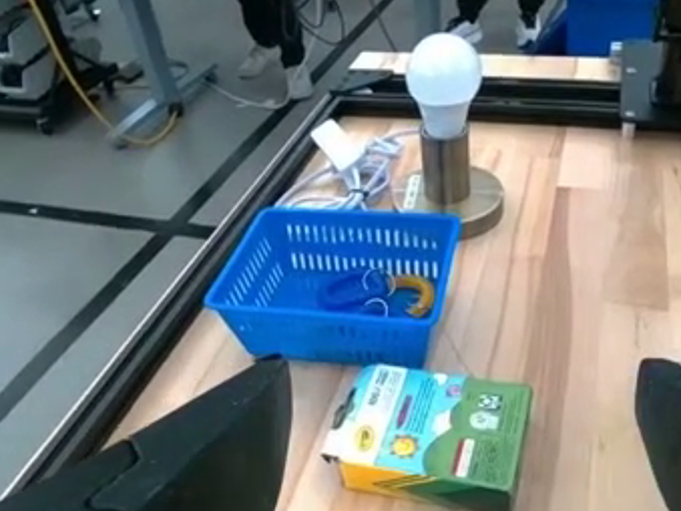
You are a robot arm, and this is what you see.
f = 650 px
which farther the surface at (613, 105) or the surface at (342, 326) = The surface at (613, 105).
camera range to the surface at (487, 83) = 72.3 cm.
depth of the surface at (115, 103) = 295.1 cm.
